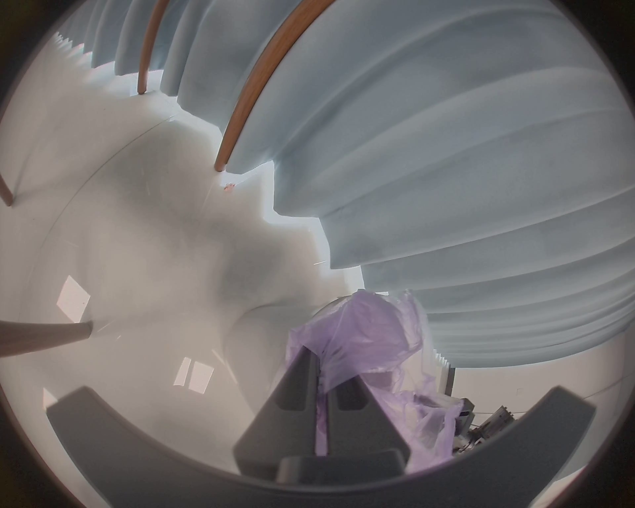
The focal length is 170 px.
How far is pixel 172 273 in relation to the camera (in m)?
0.25

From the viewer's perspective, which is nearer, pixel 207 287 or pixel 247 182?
pixel 207 287

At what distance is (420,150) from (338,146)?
0.13 metres

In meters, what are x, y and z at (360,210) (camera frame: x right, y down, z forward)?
(0.106, -0.105, 0.393)

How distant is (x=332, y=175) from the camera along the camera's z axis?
275mm

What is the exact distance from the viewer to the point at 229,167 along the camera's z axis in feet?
1.05

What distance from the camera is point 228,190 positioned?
14.06 inches

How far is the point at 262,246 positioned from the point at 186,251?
165mm

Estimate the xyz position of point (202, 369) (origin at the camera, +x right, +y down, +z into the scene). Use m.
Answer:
(-0.213, 0.216, 0.246)

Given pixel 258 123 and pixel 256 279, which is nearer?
pixel 258 123

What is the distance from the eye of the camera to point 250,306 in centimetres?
34.3

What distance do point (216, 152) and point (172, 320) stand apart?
38.5cm

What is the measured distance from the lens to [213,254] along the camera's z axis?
314mm

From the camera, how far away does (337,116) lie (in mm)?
255

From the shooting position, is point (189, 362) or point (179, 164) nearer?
point (189, 362)

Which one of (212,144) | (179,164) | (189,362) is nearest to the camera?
(189,362)

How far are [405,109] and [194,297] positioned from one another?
0.45 m

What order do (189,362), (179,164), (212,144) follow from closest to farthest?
(189,362)
(179,164)
(212,144)

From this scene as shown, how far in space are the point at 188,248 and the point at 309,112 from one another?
36.0 centimetres

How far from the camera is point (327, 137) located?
0.903 ft

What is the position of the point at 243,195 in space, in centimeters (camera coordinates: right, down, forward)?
(-17.6, -14.1, 38.0)

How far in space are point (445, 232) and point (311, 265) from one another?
0.33 metres

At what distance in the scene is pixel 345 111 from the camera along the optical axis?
0.24 metres
